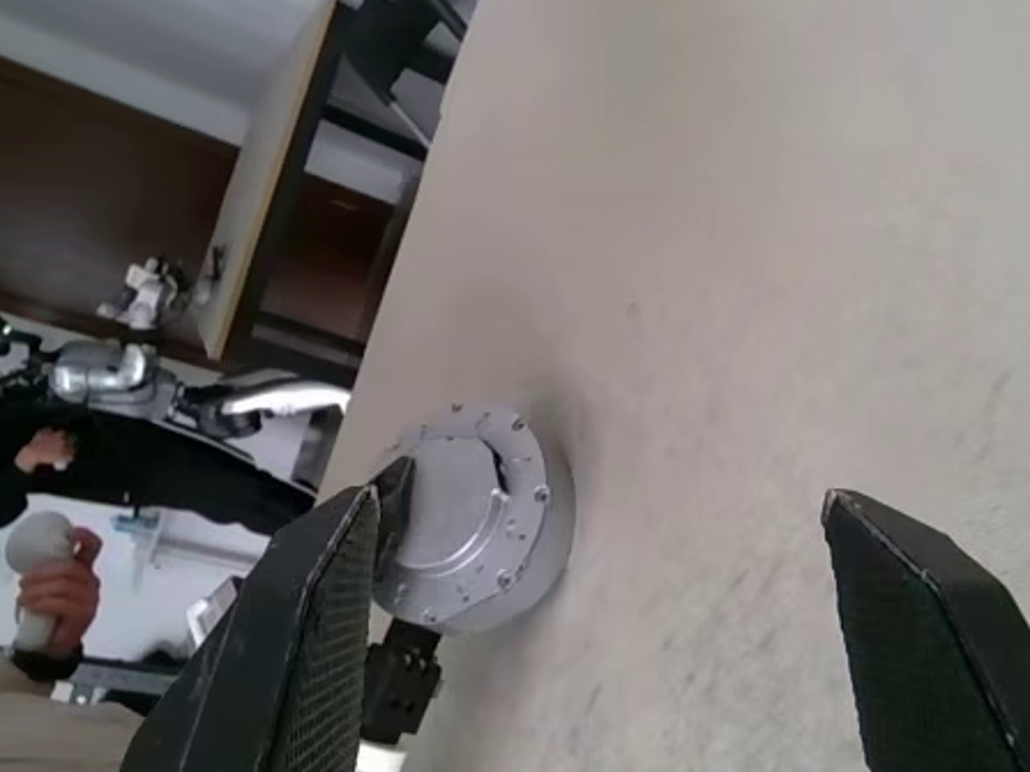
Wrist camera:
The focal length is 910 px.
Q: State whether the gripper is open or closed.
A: It is open.
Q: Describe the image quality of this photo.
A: The photo is somewhat soft and grainy, with blurry detail in the background.
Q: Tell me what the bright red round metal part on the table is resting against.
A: The round metal part on the table is silver-grey, not bright red.
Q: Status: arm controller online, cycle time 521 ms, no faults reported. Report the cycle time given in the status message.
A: The cycle time is 521 ms.
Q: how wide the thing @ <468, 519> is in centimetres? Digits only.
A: 6.8
